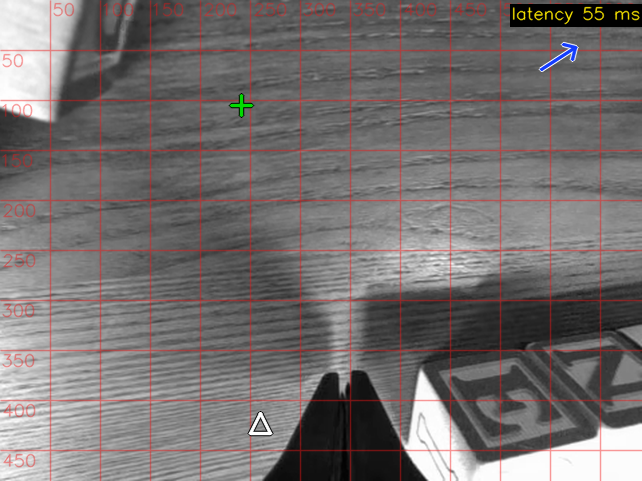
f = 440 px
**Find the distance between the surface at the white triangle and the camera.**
11 cm.

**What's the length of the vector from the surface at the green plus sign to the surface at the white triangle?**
7 cm.

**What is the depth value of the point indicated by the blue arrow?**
8 cm.

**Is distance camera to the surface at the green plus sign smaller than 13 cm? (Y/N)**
Y.

